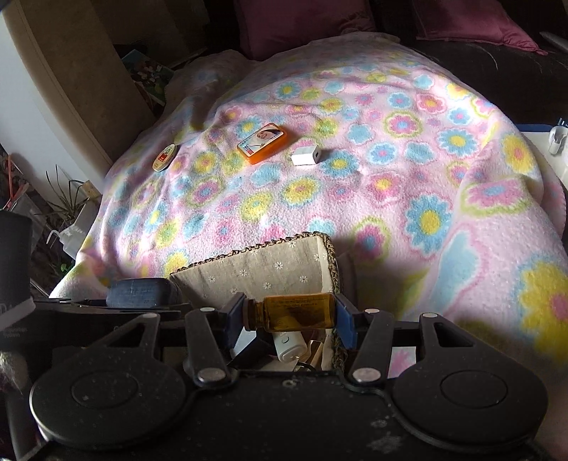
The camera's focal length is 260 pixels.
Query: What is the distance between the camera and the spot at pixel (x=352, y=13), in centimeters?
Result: 85.3 cm.
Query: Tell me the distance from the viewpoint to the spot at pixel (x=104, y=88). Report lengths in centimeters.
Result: 58.9 cm.
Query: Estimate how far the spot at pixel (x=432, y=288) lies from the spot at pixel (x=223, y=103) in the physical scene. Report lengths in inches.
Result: 26.9 in.
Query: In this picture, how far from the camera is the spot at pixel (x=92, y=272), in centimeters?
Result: 32.2 cm.
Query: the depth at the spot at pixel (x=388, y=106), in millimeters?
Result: 425 mm.
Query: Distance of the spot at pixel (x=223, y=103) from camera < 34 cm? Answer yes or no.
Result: No.
